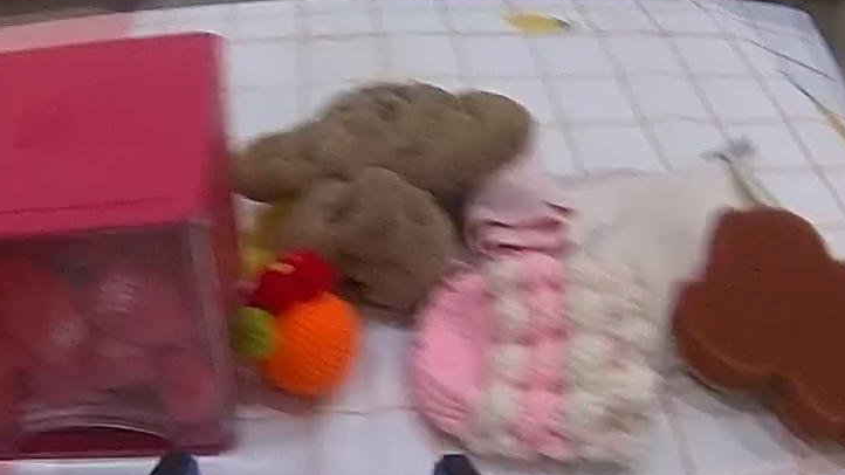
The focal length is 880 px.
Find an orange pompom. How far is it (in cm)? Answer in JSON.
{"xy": [315, 351], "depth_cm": 34.7}
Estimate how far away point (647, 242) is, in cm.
40.8
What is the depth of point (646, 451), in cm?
33.7
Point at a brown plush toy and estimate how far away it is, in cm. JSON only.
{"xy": [373, 177], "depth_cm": 37.8}
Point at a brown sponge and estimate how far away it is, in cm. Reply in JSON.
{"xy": [829, 341], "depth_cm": 31.9}
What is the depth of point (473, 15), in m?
0.604
